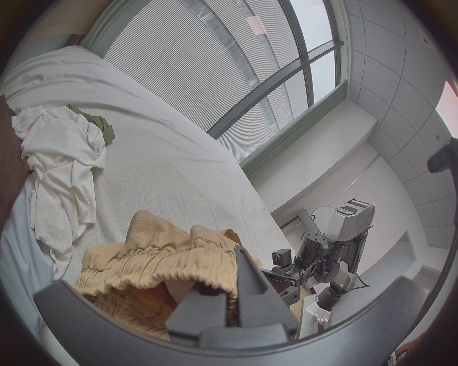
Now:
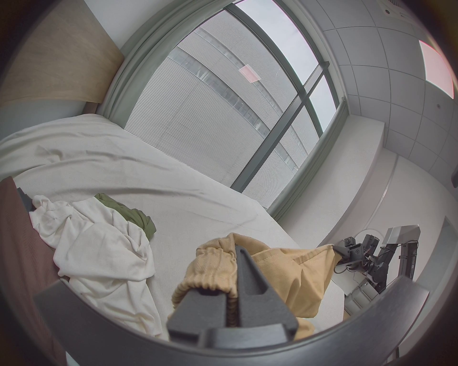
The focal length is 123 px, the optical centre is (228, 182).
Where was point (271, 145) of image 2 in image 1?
[257, 97]
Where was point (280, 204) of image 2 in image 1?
[254, 160]
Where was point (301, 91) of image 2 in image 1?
[303, 55]
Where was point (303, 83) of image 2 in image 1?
[309, 50]
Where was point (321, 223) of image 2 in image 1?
[288, 187]
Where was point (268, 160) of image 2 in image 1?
[251, 112]
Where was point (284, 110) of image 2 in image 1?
[281, 67]
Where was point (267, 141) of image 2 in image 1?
[254, 92]
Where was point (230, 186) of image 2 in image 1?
[207, 131]
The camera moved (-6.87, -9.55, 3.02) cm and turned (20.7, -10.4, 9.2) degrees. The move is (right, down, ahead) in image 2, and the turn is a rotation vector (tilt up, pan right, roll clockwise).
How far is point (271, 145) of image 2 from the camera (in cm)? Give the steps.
Match in image 1: (257, 97)
Lens distortion: too large to triangulate
Estimated depth ~ 137.5 cm
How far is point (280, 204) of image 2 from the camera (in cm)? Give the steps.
Match in image 1: (254, 160)
Lens distortion: small
With the camera's turn undone = (254, 160) rotated by (-20.7, 10.4, -9.2) degrees = (278, 199)
Parallax in y = 199 - 204 = -5 px, too small to triangulate
Estimated depth ~ 181.3 cm
